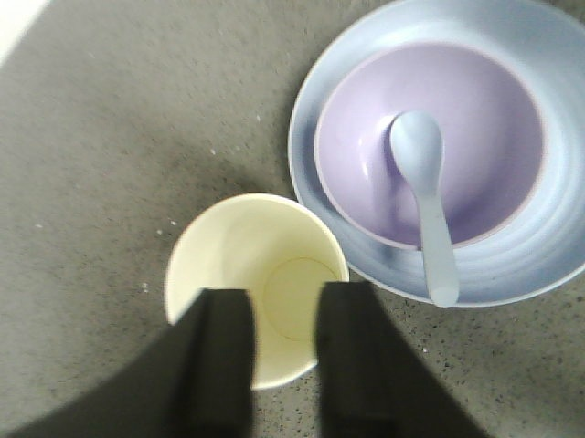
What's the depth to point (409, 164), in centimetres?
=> Estimated at 31.7cm.
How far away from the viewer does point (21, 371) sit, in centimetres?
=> I'd say 37.9cm.
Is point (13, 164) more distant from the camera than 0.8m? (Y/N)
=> N
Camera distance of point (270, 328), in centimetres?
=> It's about 31.5cm away.
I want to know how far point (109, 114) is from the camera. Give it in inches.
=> Approximately 16.7in.
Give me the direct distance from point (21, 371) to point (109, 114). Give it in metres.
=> The distance is about 0.234m.
